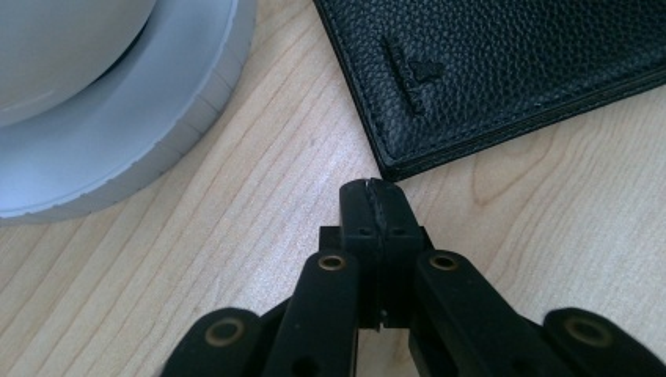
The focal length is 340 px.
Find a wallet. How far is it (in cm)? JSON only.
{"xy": [470, 71], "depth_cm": 10.5}
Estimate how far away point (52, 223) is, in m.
0.126
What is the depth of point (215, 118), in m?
0.126
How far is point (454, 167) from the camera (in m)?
0.115
